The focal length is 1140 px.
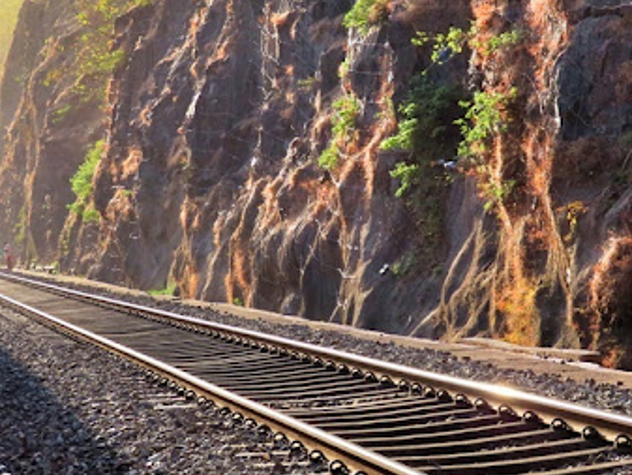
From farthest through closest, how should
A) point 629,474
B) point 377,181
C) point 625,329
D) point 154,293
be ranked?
1. point 154,293
2. point 377,181
3. point 625,329
4. point 629,474

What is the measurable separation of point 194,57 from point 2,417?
99.9ft

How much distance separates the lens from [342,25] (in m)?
28.8

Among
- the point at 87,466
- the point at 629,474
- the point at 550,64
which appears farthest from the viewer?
the point at 550,64

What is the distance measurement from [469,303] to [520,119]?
9.82ft

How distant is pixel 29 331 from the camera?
2001 centimetres

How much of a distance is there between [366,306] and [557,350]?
7474 millimetres

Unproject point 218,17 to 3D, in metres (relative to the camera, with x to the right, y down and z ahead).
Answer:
(-3.37, -7.59, 39.39)

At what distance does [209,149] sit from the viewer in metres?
36.3

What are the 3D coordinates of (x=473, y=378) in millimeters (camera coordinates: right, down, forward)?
(1600, 1426, 11584)

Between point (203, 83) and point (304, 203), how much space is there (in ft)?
38.5

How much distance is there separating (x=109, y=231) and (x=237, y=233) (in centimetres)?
1649

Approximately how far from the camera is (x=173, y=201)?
129ft

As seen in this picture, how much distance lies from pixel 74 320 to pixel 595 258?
36.6 feet

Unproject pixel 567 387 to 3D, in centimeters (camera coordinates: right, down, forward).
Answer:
(233, 139, 1054)

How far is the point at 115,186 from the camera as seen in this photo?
152 ft

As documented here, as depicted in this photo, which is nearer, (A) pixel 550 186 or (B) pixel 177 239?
(A) pixel 550 186

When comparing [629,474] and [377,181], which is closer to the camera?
[629,474]

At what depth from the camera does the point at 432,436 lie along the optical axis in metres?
8.41

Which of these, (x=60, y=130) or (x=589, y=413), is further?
(x=60, y=130)

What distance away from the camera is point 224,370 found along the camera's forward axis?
13161 millimetres

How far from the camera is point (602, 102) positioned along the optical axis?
15.9 metres

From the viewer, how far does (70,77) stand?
63303 mm
